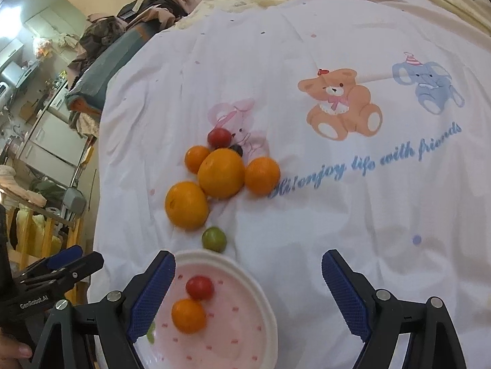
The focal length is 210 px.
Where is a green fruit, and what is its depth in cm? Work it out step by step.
Location: (213, 239)
Edge pixels: (201, 235), (227, 243)
Span in pixels = √((227 - 201)² + (243 - 235)²) = 27 px
True span ≈ 3.2 cm
Depth = focal length × true span / span in pixels = 210 × 3.2 / 27 = 24.9 cm
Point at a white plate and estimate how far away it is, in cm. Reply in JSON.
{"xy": [268, 337], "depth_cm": 16.9}
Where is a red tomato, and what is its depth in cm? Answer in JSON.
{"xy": [199, 287], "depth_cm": 21.7}
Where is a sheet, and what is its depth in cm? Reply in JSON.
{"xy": [392, 208], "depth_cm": 18.0}
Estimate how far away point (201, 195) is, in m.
0.26
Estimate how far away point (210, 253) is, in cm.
22.5
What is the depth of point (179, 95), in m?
0.40
